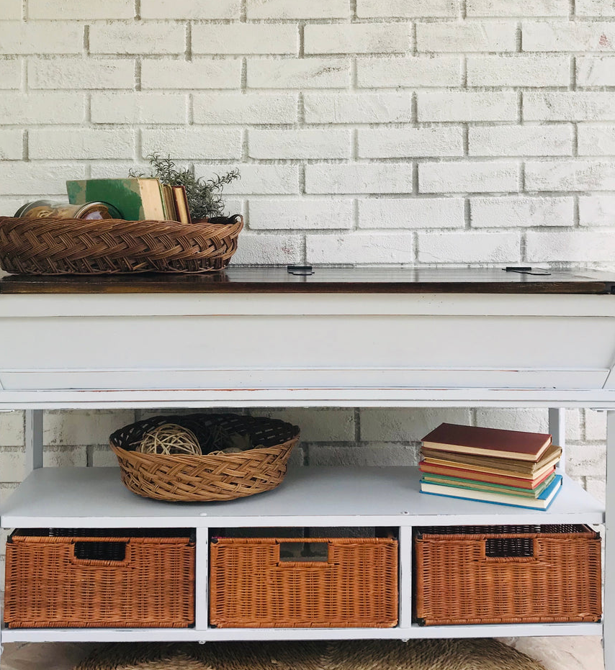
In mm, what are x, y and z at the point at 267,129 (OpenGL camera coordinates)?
(-112, 575, -2086)

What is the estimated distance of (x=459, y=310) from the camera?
5.12 ft

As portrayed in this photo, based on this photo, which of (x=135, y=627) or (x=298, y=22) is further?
(x=298, y=22)

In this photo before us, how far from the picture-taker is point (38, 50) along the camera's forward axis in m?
2.05

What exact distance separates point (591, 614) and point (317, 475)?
2.33 feet

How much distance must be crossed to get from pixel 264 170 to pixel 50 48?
2.22ft

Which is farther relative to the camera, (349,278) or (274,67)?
(274,67)

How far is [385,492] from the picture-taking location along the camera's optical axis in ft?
5.93

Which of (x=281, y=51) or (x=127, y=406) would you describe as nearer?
(x=127, y=406)

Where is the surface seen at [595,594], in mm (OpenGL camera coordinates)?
(650, -584, -1707)

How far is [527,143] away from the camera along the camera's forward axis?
2.10m

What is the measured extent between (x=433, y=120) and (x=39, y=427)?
54.1 inches

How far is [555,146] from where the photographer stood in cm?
210

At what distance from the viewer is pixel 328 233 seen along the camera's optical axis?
6.92ft

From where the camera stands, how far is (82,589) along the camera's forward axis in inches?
65.7

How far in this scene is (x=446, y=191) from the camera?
2107mm

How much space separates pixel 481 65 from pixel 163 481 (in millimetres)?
1404

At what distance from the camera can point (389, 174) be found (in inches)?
82.6

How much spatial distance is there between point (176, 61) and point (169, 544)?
50.7 inches

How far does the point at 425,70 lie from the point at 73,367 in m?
1.25

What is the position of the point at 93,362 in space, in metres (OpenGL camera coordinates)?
(-0.45, -0.06, -1.59)
